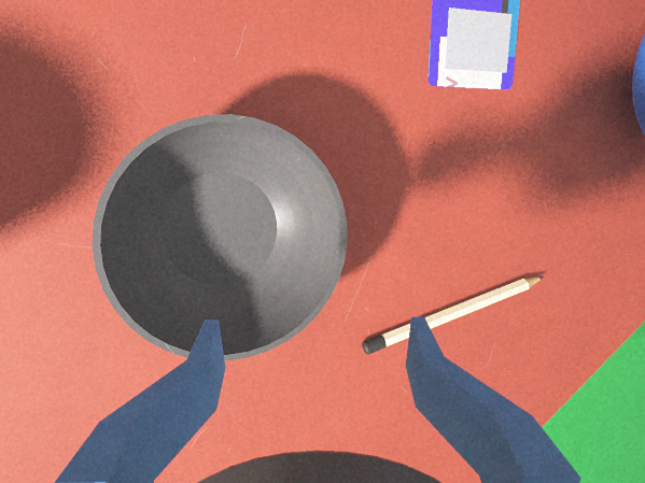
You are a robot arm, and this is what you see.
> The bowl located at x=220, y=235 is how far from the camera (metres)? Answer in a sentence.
The bowl located at x=220, y=235 appears at a camera distance of 0.233 m.
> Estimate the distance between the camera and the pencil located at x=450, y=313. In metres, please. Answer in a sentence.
The z-distance from the camera to the pencil located at x=450, y=313 is 0.281 m.
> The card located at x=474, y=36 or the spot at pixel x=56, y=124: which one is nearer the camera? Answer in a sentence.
Of the card located at x=474, y=36 and the spot at pixel x=56, y=124, the camera is closer to the spot at pixel x=56, y=124.
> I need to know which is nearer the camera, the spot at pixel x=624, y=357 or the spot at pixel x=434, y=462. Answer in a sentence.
In the depth comparison of the spot at pixel x=624, y=357 and the spot at pixel x=434, y=462, the closer one is the spot at pixel x=434, y=462.
